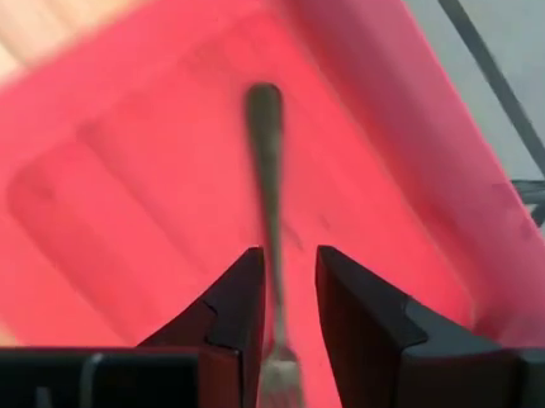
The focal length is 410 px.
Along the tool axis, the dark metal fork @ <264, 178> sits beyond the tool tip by 106 mm.
